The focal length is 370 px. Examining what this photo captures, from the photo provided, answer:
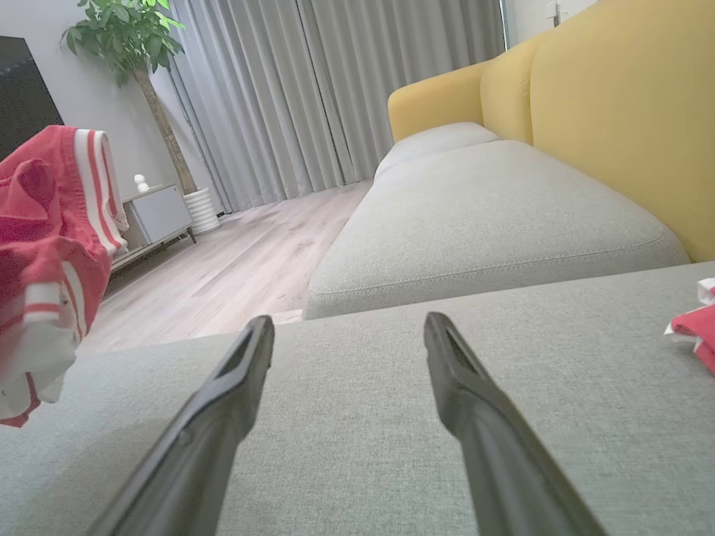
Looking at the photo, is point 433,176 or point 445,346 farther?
point 433,176

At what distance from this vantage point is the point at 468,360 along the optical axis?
8.7cm

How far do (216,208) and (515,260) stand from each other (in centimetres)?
394.3

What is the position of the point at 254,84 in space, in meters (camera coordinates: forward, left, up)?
(3.501, 0.945, 1.675)

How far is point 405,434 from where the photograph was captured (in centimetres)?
22.1

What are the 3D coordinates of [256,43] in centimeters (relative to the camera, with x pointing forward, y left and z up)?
(336.8, 88.6, 196.6)

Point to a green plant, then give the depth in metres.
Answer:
(131,32), 2.709 metres

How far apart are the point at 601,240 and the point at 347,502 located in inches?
19.04

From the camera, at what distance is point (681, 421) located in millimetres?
189

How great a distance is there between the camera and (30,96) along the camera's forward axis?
7.125 ft

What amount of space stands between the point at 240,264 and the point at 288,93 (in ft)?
6.900

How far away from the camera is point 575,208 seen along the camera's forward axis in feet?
1.928

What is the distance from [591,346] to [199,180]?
400.7 centimetres

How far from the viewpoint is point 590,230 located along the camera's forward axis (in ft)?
1.718

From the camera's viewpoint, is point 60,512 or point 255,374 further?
point 60,512

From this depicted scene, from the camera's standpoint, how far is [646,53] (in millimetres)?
588

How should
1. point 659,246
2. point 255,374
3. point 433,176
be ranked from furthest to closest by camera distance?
1. point 433,176
2. point 659,246
3. point 255,374

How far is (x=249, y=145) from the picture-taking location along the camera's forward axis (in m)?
3.716
